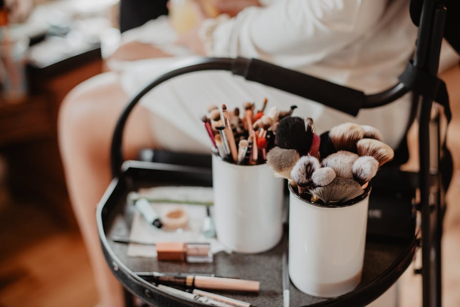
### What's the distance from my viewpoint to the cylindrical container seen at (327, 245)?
Around 97.1 cm.

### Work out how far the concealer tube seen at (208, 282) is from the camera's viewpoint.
Around 103.8 cm.

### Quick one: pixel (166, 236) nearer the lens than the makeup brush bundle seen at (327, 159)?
No.

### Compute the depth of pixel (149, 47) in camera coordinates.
Around 147.5 cm.

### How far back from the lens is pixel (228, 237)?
Around 110.2 cm.

